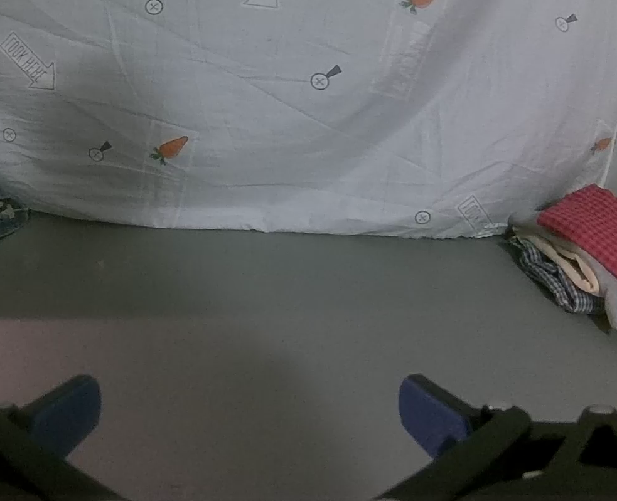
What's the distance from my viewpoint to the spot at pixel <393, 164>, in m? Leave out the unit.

0.828

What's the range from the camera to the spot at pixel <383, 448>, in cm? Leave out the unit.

45.3

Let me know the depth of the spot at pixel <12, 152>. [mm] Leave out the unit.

752

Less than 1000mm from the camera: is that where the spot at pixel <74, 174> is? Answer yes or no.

Yes

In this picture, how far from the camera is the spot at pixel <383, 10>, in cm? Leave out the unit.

71.3

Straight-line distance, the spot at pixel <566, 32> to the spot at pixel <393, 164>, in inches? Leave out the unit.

18.5

